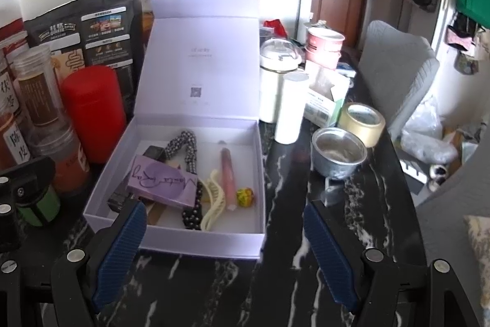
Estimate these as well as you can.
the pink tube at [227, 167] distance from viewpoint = 39.4 cm
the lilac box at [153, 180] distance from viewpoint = 30.7 cm
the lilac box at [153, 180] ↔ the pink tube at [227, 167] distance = 12.7 cm
